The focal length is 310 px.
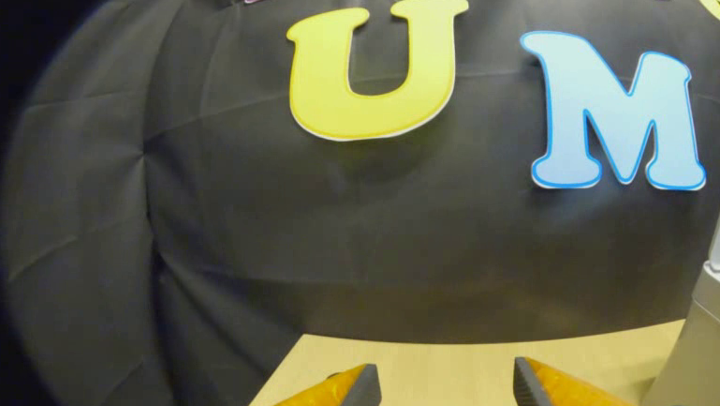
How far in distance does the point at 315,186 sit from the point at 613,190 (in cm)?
53.0

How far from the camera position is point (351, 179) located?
517mm

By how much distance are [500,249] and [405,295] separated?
201 millimetres

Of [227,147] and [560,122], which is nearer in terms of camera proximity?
[560,122]

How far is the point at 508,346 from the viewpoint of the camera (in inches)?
19.18

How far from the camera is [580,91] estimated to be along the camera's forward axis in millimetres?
369

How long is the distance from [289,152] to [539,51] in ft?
1.588

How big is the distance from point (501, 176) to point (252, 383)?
36.83 inches

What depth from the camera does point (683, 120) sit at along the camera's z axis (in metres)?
0.296

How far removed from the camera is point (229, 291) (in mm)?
661

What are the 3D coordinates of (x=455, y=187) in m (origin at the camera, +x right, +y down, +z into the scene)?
(0.153, -0.031, 0.467)

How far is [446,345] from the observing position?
0.533 metres

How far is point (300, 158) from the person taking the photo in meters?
0.540

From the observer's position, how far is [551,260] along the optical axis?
1.417 feet

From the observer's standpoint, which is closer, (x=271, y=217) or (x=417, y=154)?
(x=417, y=154)

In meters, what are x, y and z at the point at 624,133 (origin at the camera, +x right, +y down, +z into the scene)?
(0.433, -0.157, 0.353)

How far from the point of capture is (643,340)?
355 mm

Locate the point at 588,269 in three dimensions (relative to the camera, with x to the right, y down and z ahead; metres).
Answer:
(0.403, 0.130, 0.408)

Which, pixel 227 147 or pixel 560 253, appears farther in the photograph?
pixel 227 147

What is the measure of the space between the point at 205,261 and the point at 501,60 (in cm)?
78.4

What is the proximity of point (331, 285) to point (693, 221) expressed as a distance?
30.44 inches
